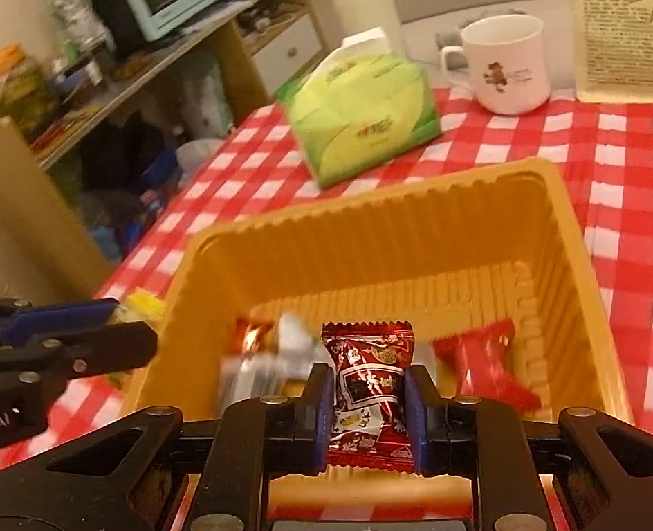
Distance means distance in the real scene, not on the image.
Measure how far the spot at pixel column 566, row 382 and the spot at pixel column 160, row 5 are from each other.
114.3 cm
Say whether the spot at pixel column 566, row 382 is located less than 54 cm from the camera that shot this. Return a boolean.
true
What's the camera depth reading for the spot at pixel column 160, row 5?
103.3 cm
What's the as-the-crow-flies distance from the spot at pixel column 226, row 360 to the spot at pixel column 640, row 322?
27.5 cm
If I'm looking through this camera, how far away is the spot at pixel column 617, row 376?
19.6 cm
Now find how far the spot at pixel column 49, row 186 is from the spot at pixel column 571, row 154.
80.0 cm
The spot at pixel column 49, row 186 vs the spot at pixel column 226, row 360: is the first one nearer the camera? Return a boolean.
false
